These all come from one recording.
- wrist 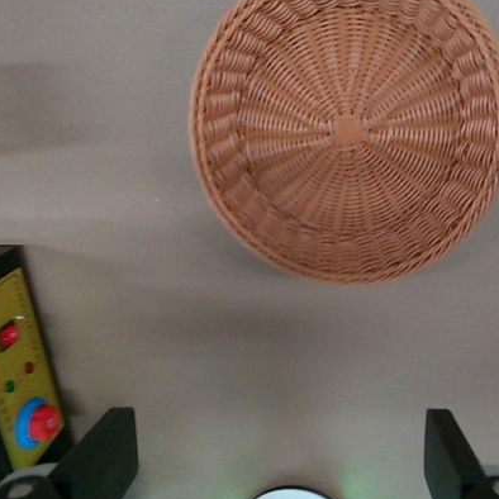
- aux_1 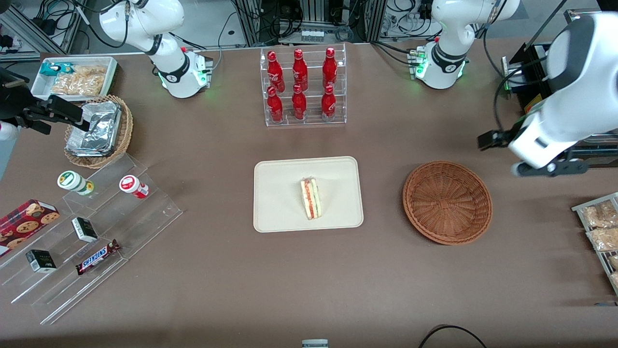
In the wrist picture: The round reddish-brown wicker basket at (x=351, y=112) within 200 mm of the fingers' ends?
No
